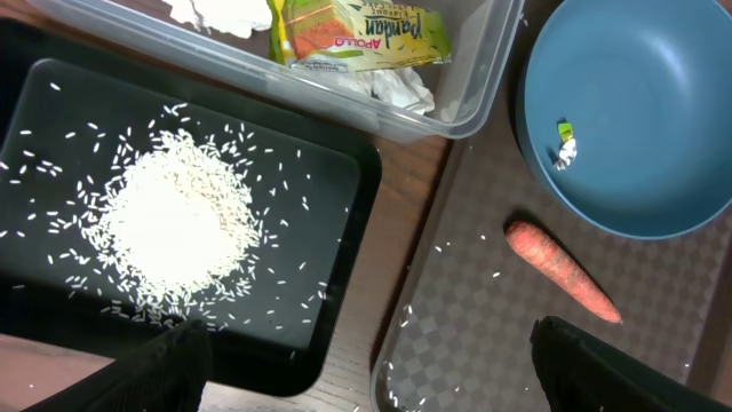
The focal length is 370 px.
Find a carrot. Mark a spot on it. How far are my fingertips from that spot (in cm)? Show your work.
Where the fingertips would meet: at (365, 338), depth ≈ 9.5 cm
Carrot: at (532, 244), depth ≈ 28.9 cm
Forward = object depth − fingertip depth = 28.9 − 9.5 = 19.4 cm
Right of the fingertips ≈ 12.8 cm
Down from the fingertips ≈ -0.5 cm
Distance = √(forward² + right² + down²) = √(19.4² + 12.8² + (-0.5)²) = 23.2 cm
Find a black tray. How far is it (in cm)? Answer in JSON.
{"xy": [116, 93], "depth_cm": 26.9}
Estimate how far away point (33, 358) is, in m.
0.266
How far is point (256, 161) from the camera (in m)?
0.284
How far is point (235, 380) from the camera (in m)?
0.253
